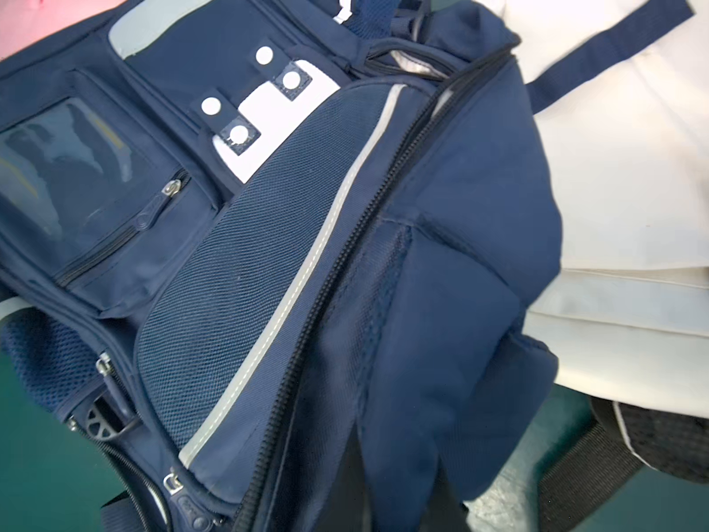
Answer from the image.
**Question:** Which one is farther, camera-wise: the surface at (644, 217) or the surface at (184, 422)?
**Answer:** The surface at (644, 217)

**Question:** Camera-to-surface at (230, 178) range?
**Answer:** Around 20.5 centimeters

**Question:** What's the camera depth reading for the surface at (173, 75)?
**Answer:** Around 22.5 centimeters

